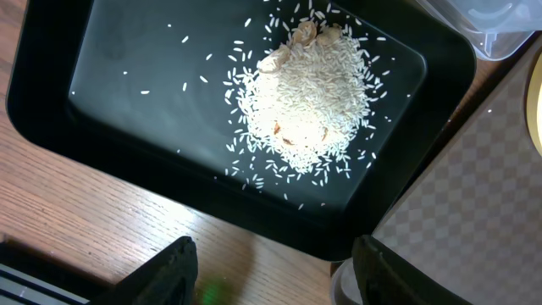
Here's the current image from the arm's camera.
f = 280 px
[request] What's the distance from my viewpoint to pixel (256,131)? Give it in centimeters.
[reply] 22.5 cm.
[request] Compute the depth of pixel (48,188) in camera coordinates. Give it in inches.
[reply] 9.3 in.
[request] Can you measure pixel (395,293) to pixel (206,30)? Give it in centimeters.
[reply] 20.1 cm.
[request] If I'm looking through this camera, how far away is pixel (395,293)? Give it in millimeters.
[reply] 66 mm.
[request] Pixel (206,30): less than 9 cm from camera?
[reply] No.
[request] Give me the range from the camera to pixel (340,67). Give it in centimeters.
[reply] 20.9 cm.
